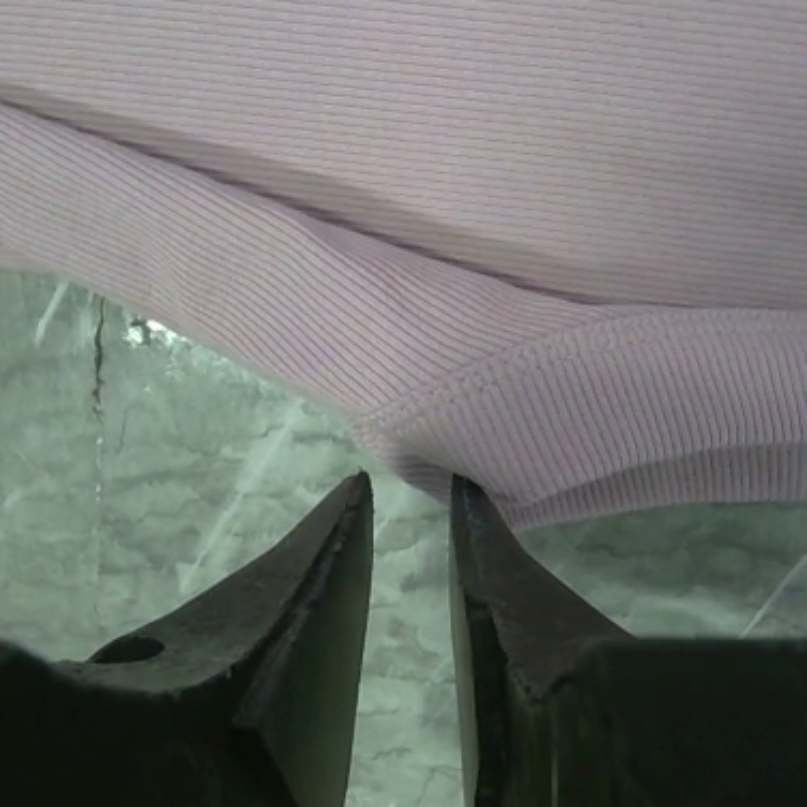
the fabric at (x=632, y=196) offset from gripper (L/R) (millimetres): right by 39
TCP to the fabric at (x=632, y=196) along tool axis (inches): 1.6
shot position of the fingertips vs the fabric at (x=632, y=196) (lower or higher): lower
